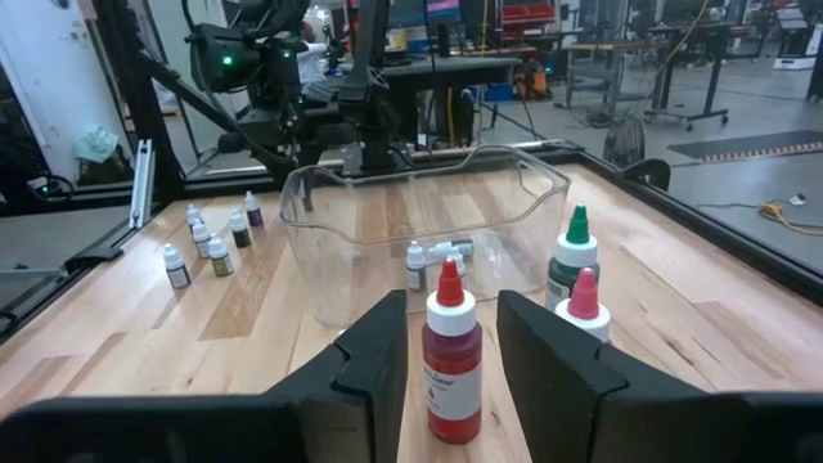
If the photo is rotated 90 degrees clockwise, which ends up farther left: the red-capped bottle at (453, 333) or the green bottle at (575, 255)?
The red-capped bottle
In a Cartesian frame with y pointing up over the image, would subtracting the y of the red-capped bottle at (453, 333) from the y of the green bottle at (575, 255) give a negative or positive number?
Positive
